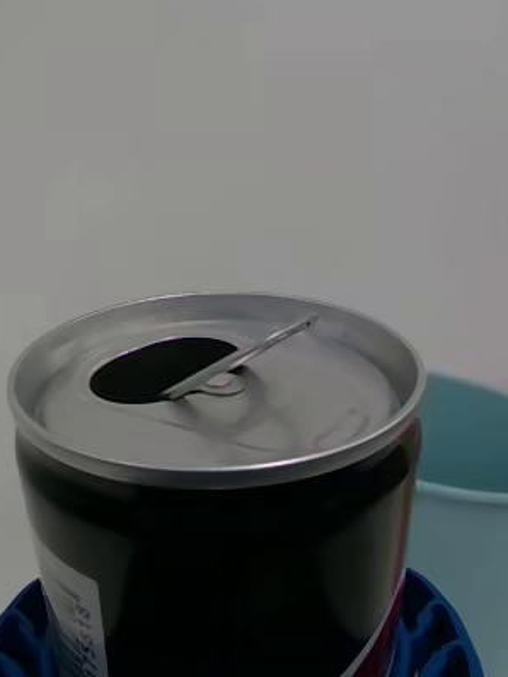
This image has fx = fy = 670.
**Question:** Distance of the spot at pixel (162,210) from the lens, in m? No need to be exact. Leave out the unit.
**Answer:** 0.40

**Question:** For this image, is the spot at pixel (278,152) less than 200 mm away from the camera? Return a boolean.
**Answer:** false

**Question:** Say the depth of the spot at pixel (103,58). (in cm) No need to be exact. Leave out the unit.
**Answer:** 37

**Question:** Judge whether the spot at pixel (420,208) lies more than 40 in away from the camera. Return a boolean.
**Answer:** false

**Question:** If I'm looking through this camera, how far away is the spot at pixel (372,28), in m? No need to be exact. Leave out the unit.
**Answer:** 0.41

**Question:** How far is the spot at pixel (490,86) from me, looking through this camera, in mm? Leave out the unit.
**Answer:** 449

